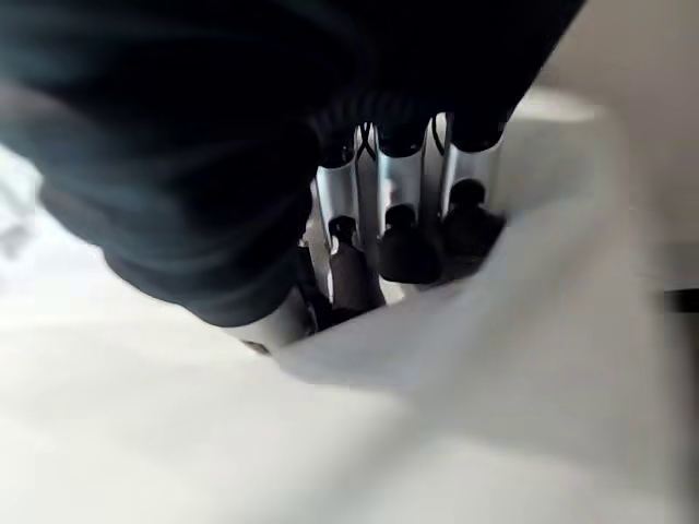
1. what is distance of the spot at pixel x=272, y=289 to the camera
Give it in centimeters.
Its depth is about 9.6 cm.
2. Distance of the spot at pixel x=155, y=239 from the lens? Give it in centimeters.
I'd say 7.2 cm.
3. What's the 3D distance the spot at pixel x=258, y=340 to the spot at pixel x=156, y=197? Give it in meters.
~0.061 m
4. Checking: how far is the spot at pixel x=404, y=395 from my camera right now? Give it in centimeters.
I'd say 12.8 cm.
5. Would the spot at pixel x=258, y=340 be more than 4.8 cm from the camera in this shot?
yes
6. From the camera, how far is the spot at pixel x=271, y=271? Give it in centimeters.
Looks like 9.0 cm.
